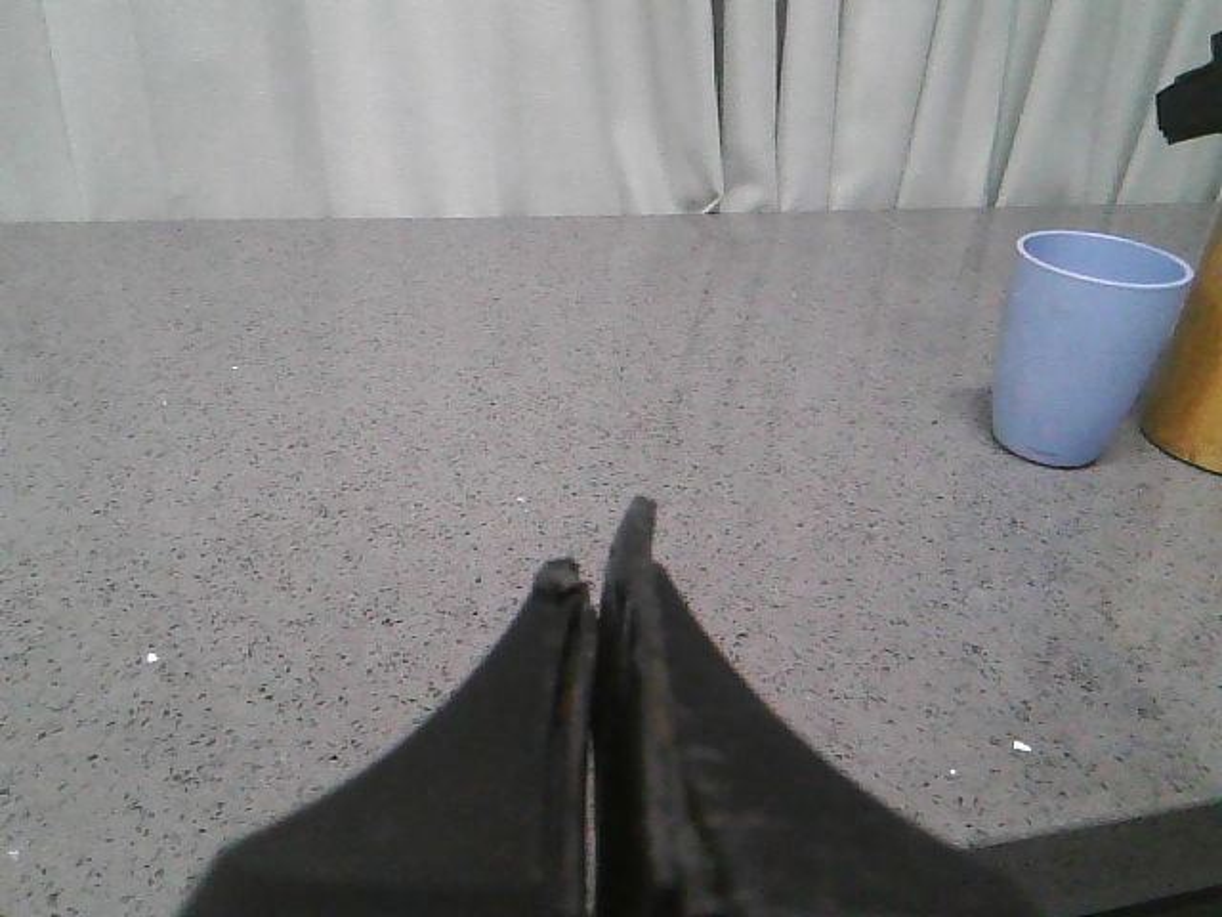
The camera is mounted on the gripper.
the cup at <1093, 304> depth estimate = 43 cm
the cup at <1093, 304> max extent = 12 cm
